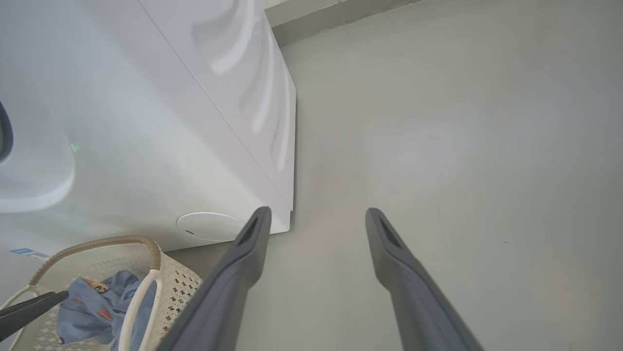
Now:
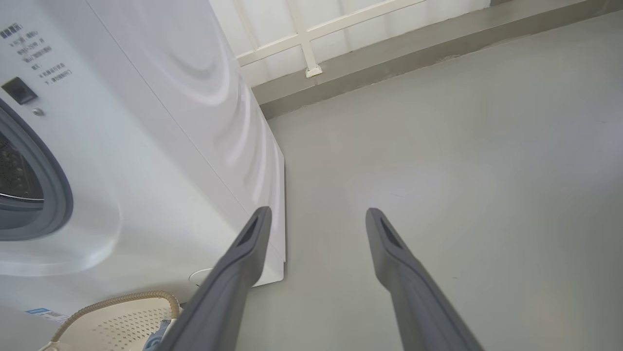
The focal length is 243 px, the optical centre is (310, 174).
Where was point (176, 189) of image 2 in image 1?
[122, 96]
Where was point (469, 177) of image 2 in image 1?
[538, 119]
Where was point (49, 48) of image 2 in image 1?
out of view
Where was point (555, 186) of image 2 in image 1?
out of view
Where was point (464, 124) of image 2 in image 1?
[532, 52]
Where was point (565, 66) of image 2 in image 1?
out of view
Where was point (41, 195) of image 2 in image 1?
out of view
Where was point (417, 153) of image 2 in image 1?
[468, 87]
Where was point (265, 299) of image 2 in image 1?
[271, 251]
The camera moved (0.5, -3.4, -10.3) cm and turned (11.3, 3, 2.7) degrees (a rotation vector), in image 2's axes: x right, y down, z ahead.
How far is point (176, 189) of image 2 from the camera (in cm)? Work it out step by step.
Match in image 1: (122, 96)
Lens distortion: small
Without the rotation = (122, 96) rotated by (-11.3, -3, -2.7) degrees = (106, 153)
Disparity in x = 106 - 176 = -70 px
Pixels from centre = 106 - 310 = -204 px
Depth = (focal length * move right - pixels from centre * move ahead) / disparity = (243 * 0.5 - (-204) * (-10.3)) / (-70) = (121.5 - 2101.2) / (-70) = -1979.7 / (-70) = 28.3 cm
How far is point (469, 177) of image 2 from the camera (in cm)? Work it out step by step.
Match in image 1: (538, 119)
Lens distortion: too large to triangulate
Depth by eye ~ 50.8 cm
